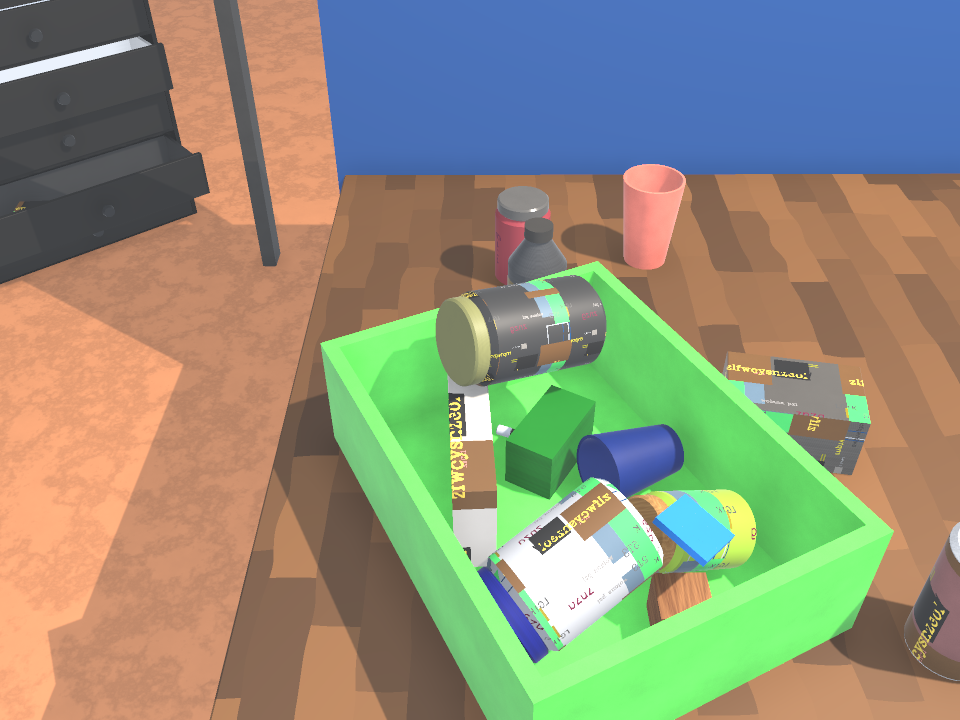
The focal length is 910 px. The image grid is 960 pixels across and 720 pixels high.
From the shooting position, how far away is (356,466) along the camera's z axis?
0.849m

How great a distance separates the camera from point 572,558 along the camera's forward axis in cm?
64.2

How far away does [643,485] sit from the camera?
0.810m

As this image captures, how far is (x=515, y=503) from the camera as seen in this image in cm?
83.6

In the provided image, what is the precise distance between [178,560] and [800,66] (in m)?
1.238

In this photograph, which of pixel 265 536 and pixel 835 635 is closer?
pixel 835 635

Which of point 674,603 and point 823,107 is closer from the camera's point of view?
point 674,603

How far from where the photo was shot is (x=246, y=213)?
2428 mm

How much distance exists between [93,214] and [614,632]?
69.40 inches

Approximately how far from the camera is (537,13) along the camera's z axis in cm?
118.2

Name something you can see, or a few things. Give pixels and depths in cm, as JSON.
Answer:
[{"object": "jar", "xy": [520, 330], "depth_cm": 77.4}, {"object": "tile", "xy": [693, 529], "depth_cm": 68.7}]

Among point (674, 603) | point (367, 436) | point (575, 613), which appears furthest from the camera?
point (367, 436)

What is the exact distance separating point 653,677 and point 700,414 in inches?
10.91

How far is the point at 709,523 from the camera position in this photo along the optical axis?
0.699m

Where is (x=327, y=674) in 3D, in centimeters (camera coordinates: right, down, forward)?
(-11.9, 24.5, 70.6)

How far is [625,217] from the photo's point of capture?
111.0 cm

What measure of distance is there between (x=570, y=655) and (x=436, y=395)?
30.9cm

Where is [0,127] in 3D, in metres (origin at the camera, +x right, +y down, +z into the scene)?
(-1.023, -0.496, 1.935)
